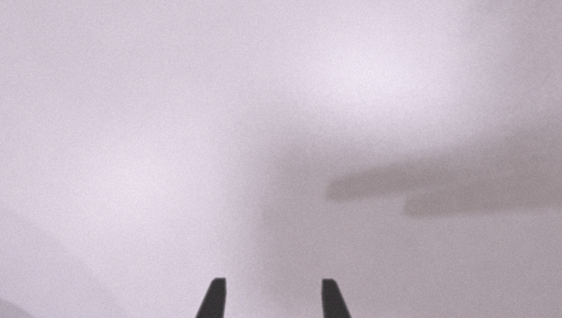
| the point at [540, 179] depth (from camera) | 12.6 cm |
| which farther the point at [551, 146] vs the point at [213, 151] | the point at [213, 151] |
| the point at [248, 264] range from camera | 15.1 cm |
